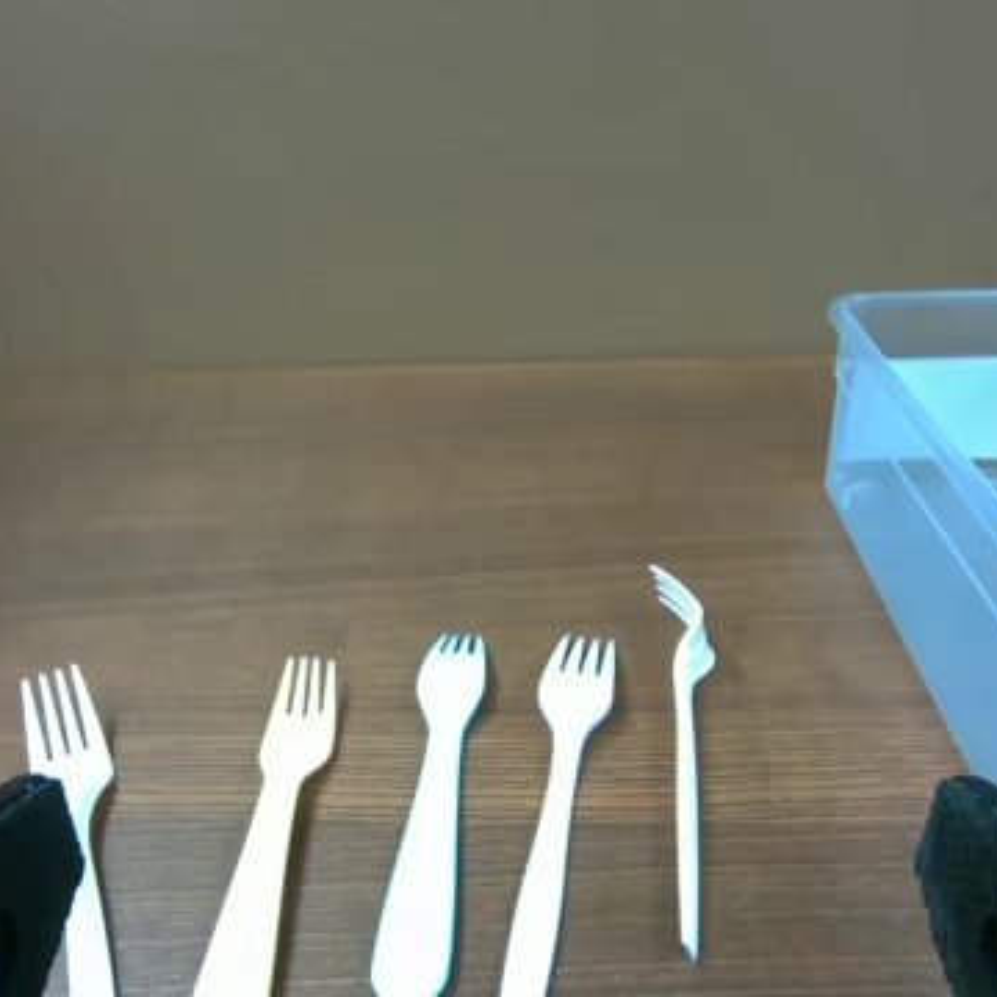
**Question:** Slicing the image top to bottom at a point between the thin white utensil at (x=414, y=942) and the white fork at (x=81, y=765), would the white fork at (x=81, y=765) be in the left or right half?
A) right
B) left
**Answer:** B)

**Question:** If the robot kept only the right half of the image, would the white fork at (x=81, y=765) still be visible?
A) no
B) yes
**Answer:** A)

